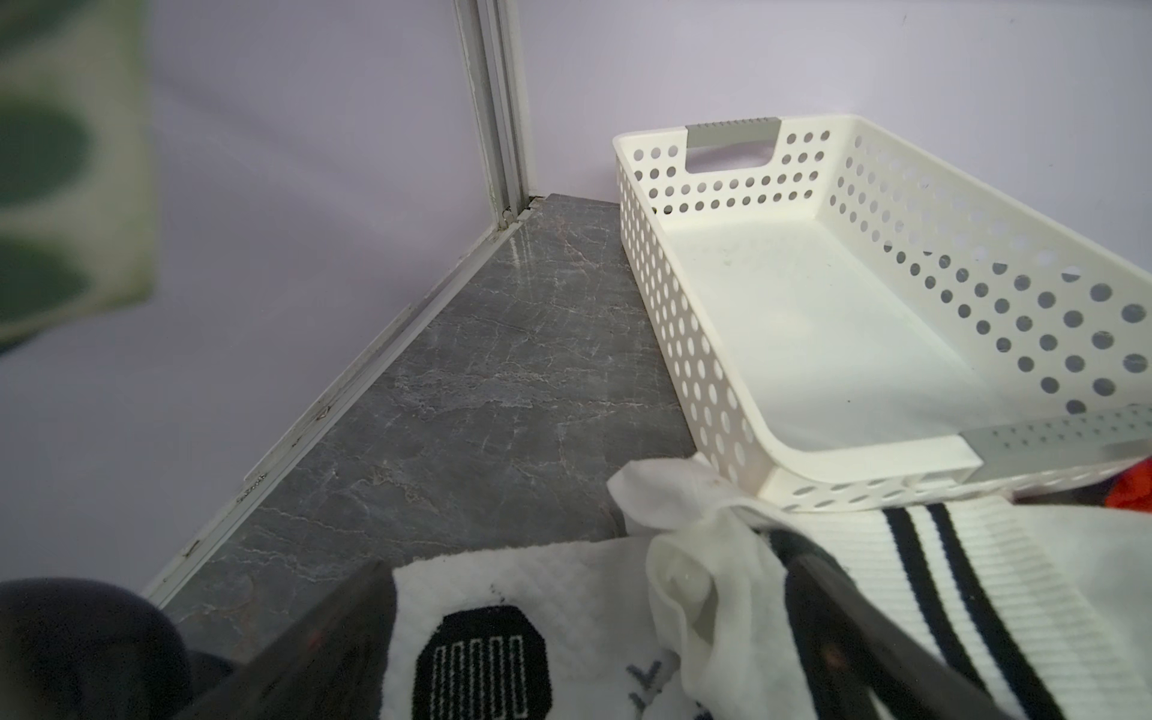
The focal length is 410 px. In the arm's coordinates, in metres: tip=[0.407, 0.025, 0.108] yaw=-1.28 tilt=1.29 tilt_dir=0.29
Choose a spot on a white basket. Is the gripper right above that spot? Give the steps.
White basket: at (705, 386)
Where the gripper would land: (585, 676)
Offset right in the image ≈ 0.057 m
Offset up in the image ≈ 0.090 m
Image right, in the arm's axes = (cos(yaw), sin(yaw)) = (cos(-1.28), sin(-1.28)) = (0.287, -0.958)
Image up, in the arm's axes = (-sin(yaw), cos(yaw)) = (0.958, 0.287)
Move = offset right × image right + offset up × image up = 0.057 × (0.287, -0.958) + 0.090 × (0.958, 0.287) = (0.103, -0.029) m
Goal = tip + move = (0.407, 0.025) + (0.103, -0.029) = (0.510, -0.004) m
Distance to move = √(0.103² + (-0.029)²) = 0.107 m
Lined up (within 0.02 m)? 0.107 ≥ 0.02, so no
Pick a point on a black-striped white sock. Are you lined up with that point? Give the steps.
Black-striped white sock: at (996, 560)
Where the gripper would land: (585, 676)
Offset right in the image ≈ 0.163 m
Offset up in the image ≈ 0.028 m
Image right, in the arm's axes = (cos(yaw), sin(yaw)) = (cos(-1.28), sin(-1.28)) = (0.287, -0.958)
Image up, in the arm's axes = (-sin(yaw), cos(yaw)) = (0.958, 0.287)
Move = offset right × image right + offset up × image up = 0.163 × (0.287, -0.958) + 0.028 × (0.958, 0.287) = (0.074, -0.148) m
Goal = tip + move = (0.407, 0.025) + (0.074, -0.148) = (0.481, -0.123) m
Distance to move = √(0.074² + (-0.148)²) = 0.165 m
Lined up (within 0.02 m)? 0.165 ≥ 0.02, so no
